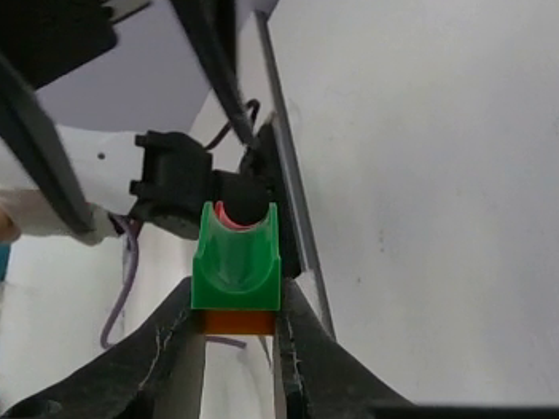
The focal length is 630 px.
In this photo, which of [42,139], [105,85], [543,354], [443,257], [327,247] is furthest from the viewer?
[105,85]

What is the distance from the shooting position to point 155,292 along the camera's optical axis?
39.18 inches

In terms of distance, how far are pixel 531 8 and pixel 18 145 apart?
12.39 inches

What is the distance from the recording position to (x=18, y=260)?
2691 mm

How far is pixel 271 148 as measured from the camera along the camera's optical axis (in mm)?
661

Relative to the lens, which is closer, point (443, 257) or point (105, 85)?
point (443, 257)

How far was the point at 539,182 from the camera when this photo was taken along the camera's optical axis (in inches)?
13.68

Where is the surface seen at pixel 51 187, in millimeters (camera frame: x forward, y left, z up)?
(191, 70, 7)

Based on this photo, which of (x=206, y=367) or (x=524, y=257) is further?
(x=524, y=257)

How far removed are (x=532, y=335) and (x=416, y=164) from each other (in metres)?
0.158

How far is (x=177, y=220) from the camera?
57.7 centimetres

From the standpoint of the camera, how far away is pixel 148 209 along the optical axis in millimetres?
564

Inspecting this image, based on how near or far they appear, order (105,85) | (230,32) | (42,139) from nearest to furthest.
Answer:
1. (42,139)
2. (230,32)
3. (105,85)

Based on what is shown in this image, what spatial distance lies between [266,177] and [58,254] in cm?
230.0

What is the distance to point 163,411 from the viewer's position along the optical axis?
0.234 feet

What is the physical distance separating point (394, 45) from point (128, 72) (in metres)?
0.465

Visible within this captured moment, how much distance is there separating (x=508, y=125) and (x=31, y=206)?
1.401 m

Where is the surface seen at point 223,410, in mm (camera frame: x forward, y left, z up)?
(105, 9, -34)

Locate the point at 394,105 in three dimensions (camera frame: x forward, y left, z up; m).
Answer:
(0.491, -0.089, 0.081)

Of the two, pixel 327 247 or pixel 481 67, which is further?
pixel 327 247

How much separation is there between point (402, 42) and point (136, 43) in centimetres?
44.3

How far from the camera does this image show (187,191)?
22.47 inches

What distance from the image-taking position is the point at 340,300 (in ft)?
1.664
